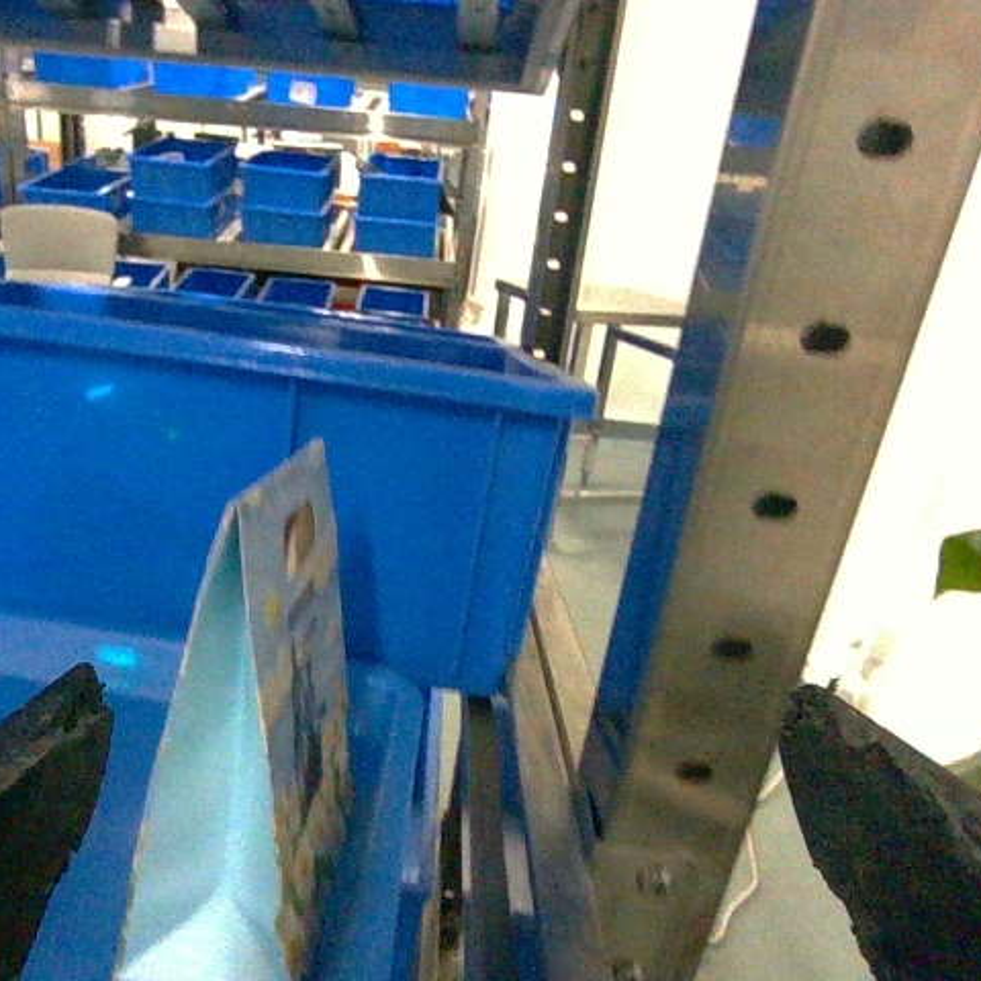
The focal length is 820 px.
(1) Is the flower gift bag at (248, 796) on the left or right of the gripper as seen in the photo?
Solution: left
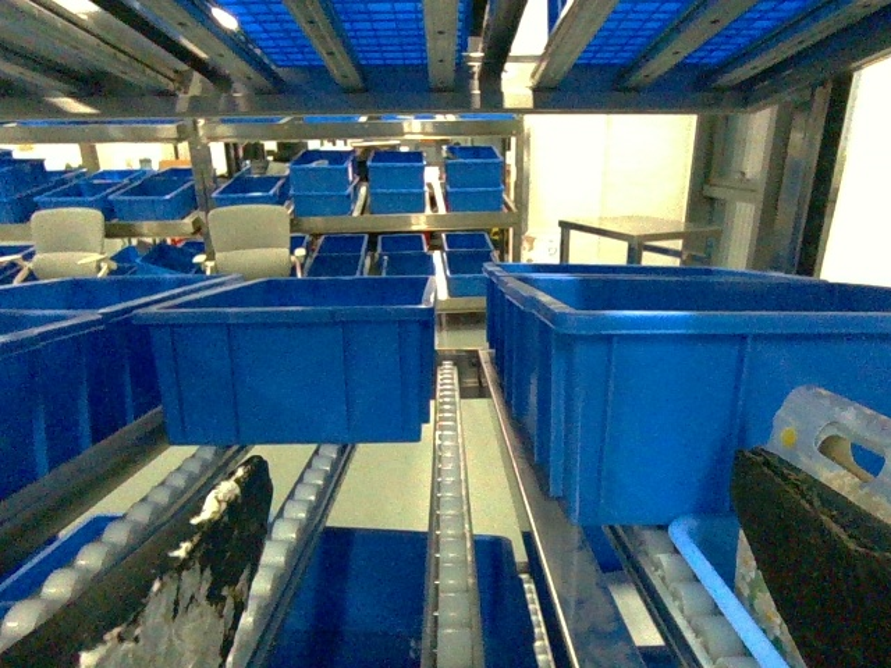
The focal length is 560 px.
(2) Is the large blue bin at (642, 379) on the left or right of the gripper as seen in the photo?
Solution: right
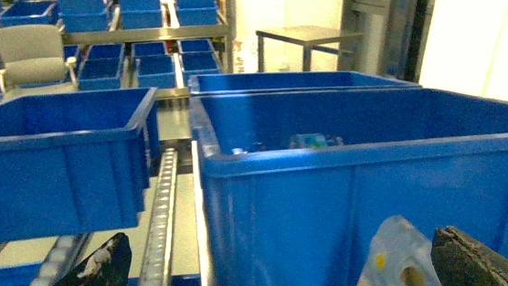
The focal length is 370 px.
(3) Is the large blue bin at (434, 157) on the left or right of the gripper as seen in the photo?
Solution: right
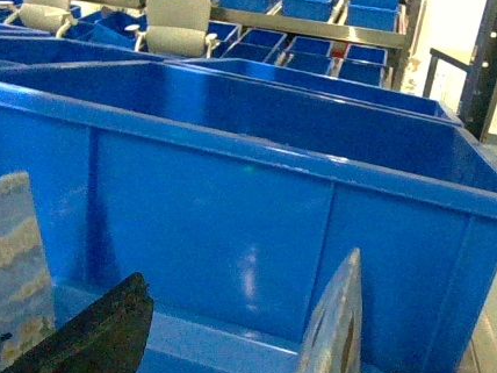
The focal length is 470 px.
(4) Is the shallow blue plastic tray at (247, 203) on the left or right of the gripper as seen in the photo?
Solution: left
